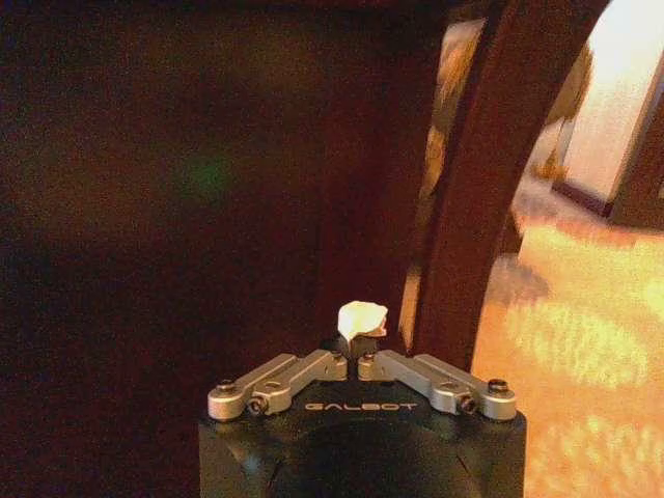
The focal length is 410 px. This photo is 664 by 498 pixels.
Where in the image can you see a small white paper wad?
[362, 319]

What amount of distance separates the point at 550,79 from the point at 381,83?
40.3 centimetres

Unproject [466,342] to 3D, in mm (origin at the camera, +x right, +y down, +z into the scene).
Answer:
(157, 103, 454)

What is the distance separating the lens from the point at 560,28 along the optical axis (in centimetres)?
28.5

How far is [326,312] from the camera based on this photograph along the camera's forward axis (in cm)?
76.5

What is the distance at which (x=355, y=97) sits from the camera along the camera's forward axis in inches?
26.87

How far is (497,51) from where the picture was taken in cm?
30.0

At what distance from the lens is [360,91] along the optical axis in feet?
2.229

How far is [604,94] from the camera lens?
1.789 m

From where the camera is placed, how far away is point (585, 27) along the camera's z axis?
28.5 centimetres

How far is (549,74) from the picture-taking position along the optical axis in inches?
12.08

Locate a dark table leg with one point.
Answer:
(472, 176)

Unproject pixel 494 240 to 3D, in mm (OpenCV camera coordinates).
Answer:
(168, -12, 407)
